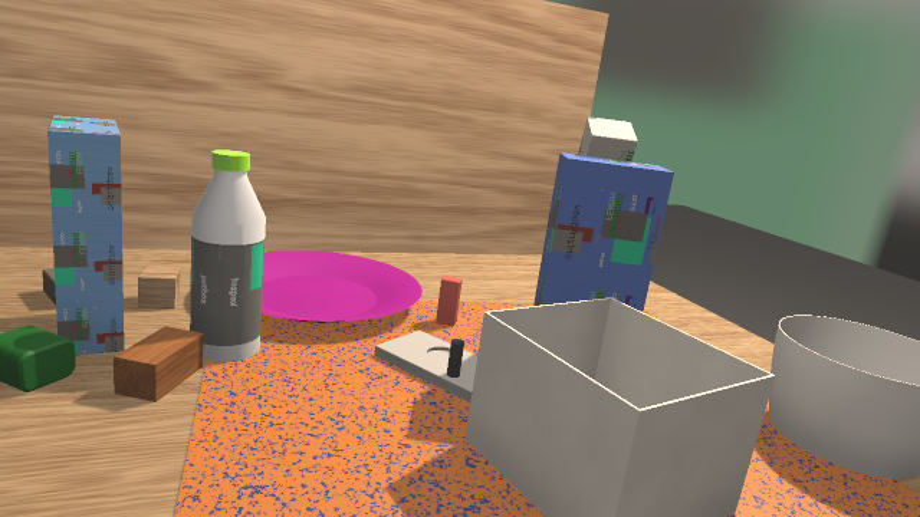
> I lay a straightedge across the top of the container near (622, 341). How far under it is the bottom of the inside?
4 inches
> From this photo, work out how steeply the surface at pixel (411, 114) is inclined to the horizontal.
90 deg
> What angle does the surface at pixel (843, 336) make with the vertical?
4 deg
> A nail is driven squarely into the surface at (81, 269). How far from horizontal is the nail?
0 deg
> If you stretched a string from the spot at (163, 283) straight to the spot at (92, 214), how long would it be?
6 inches
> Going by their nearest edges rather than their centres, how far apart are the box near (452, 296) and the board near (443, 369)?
2 inches
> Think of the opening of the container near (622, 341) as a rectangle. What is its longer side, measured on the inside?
6 inches
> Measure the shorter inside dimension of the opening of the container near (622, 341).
5 inches
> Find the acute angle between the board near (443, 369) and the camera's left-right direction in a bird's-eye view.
38 deg
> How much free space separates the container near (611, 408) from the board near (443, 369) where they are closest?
2 inches
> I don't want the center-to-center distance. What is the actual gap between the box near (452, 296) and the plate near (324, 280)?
1 inch
